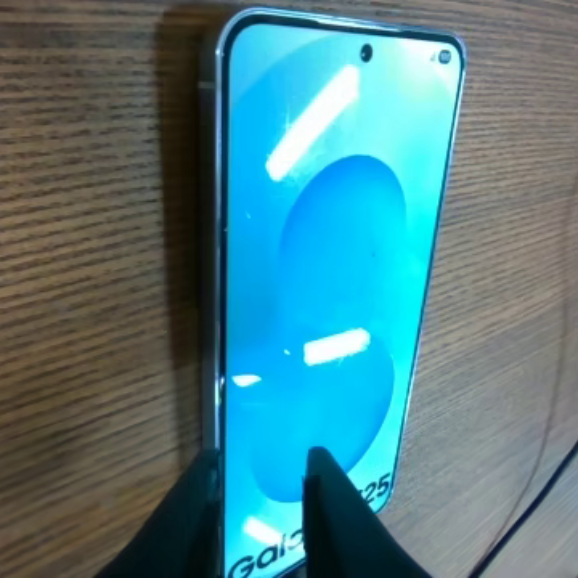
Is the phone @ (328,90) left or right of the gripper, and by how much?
0.5 inches to the right

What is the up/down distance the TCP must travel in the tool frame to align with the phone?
2.5 inches up

